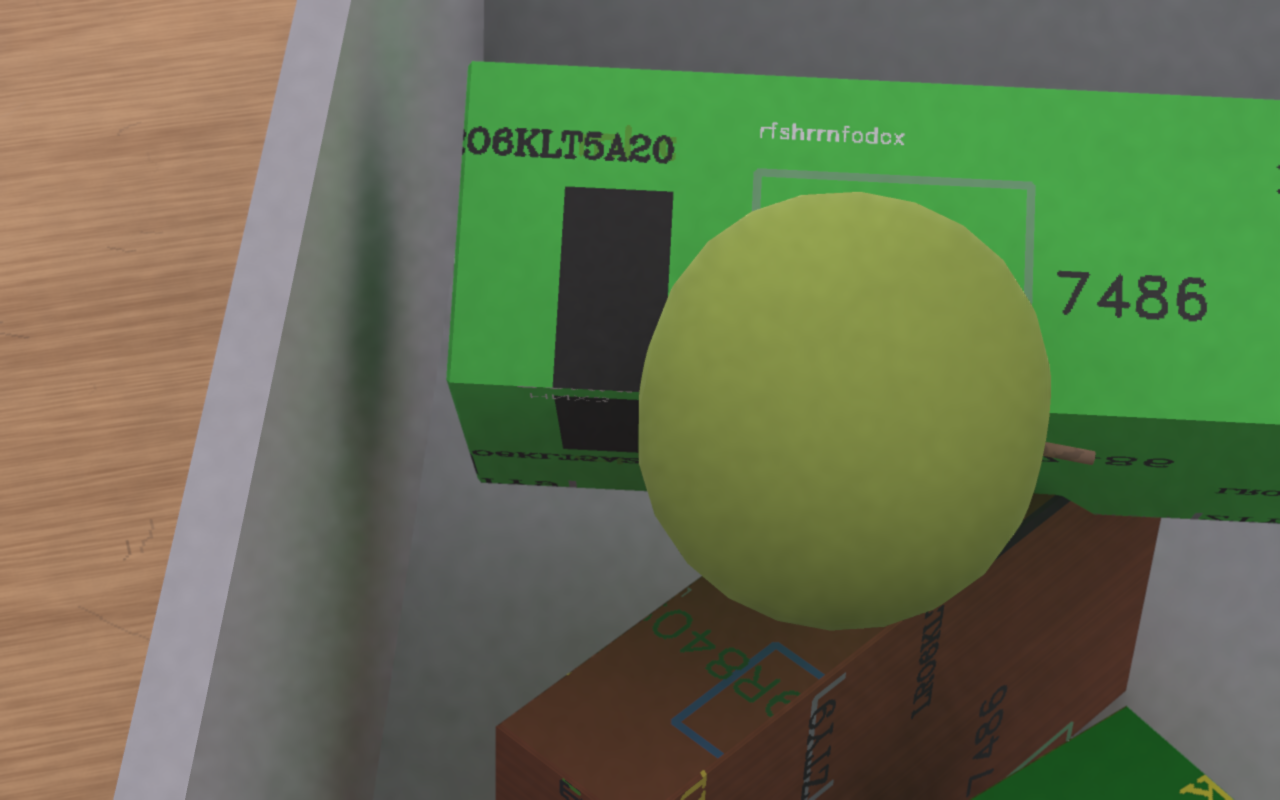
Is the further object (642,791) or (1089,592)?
(1089,592)

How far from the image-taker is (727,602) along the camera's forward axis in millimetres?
640

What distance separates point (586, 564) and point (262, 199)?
0.851 feet

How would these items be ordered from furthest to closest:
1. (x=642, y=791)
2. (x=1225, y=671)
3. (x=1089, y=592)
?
1. (x=1225, y=671)
2. (x=1089, y=592)
3. (x=642, y=791)

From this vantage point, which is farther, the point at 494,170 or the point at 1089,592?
the point at 1089,592

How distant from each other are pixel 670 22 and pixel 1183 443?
13.62 inches

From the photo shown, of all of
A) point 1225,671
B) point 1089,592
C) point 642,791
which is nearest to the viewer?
point 642,791

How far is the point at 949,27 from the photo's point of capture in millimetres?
917

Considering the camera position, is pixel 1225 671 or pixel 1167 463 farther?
pixel 1225 671

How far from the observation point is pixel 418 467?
2.596ft

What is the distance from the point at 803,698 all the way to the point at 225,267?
0.299 metres

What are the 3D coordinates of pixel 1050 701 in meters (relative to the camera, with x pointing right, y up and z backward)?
(0.094, -0.069, -0.721)

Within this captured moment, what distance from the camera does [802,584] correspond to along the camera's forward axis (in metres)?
0.531

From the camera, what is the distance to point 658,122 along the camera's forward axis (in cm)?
60.4

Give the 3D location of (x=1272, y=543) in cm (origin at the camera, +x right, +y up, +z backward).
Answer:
(15.9, -3.6, -79.5)

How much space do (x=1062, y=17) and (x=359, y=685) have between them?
13.59 inches

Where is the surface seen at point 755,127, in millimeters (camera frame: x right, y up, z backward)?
(22, 52, -604)

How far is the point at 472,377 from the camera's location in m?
0.594

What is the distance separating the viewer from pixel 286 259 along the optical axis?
0.526 m

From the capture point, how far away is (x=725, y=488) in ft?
1.726

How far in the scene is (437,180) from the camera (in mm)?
796

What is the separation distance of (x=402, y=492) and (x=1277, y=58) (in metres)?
0.319

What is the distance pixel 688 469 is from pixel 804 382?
0.027m
